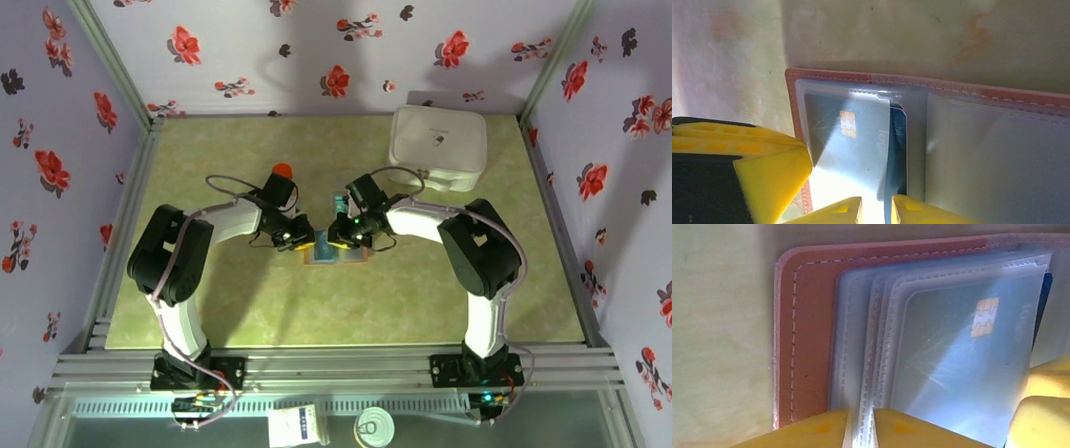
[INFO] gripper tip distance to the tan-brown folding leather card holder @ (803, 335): 26mm
